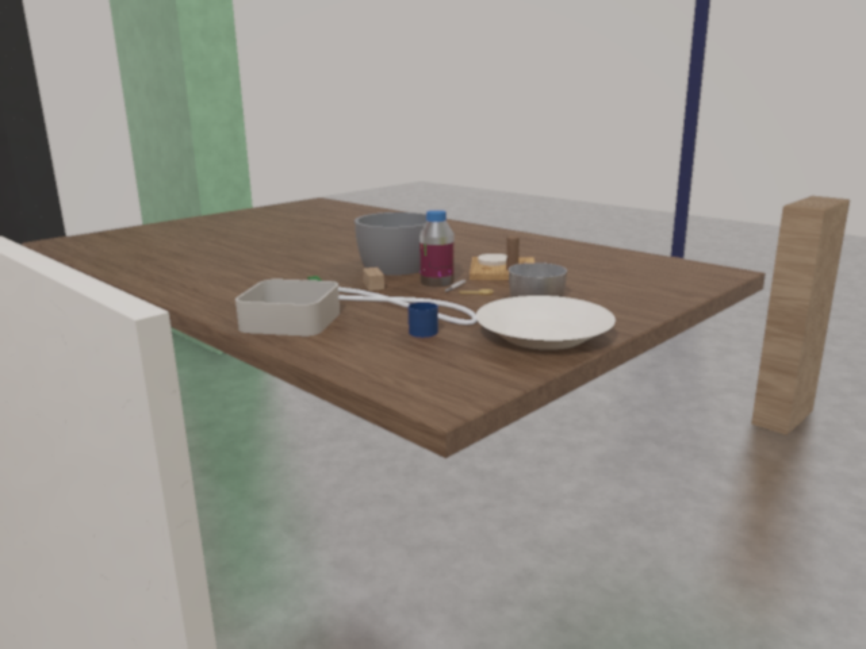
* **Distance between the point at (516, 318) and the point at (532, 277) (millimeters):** 93
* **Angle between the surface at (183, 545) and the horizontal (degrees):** 90
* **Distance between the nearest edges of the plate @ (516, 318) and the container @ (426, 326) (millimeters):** 47
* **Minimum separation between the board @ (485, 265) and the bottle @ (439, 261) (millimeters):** 27
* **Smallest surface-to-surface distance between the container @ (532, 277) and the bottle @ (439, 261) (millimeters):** 96
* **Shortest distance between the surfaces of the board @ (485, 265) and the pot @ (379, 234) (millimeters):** 65
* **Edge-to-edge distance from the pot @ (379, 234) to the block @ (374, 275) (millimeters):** 39
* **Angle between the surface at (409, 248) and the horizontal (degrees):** 83
